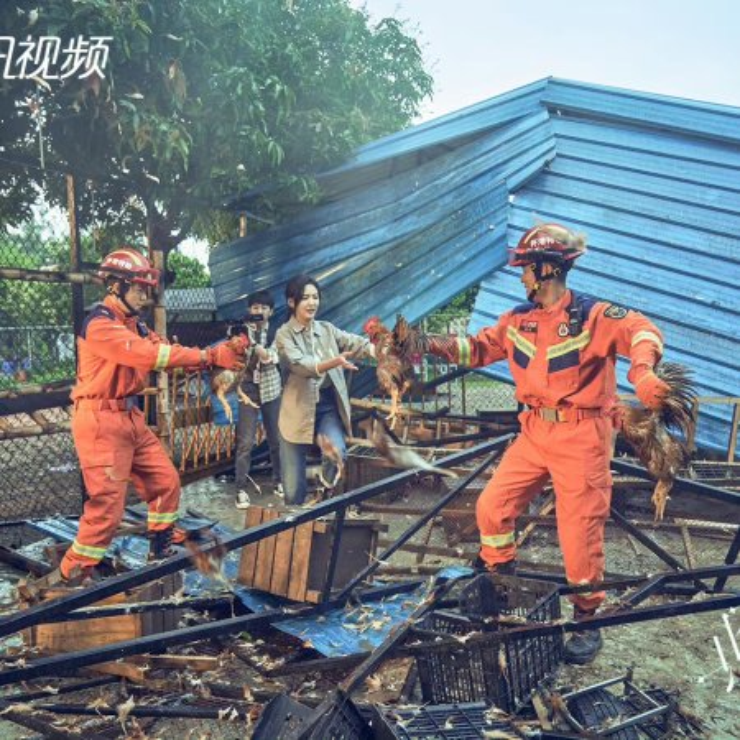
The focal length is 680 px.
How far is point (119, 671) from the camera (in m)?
3.683
